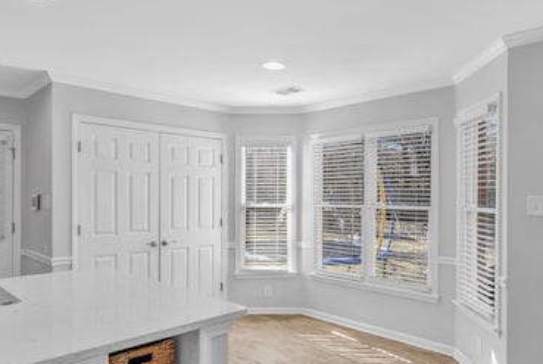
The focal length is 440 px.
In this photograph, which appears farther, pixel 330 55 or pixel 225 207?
pixel 225 207

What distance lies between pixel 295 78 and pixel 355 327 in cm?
265

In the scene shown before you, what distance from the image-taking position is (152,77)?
403 cm

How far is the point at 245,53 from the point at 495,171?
2.03 m

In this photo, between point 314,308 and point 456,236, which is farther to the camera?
point 314,308

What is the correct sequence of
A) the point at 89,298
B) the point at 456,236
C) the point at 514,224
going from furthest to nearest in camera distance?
1. the point at 456,236
2. the point at 514,224
3. the point at 89,298

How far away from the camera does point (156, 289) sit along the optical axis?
2349 millimetres

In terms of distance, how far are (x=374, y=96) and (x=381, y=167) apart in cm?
73

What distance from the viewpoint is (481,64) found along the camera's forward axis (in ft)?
10.6

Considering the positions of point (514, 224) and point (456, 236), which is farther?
point (456, 236)

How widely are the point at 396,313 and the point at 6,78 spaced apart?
14.0 feet

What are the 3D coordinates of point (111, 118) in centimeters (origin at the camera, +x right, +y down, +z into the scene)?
(-151, -60, 430)

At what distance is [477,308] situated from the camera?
3.30 meters

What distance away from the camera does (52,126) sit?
397 cm

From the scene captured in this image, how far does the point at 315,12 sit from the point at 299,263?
3.33 meters

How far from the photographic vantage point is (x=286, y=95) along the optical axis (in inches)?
181

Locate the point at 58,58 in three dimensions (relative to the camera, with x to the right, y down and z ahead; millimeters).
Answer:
(-1634, -956, 3518)

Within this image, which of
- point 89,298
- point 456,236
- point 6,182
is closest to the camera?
point 89,298

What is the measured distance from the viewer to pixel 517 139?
9.15 ft

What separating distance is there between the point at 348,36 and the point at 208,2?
953 mm

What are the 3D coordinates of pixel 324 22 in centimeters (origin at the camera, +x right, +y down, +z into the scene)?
(33, -96, 264)

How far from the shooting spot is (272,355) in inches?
152

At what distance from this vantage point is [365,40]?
293cm
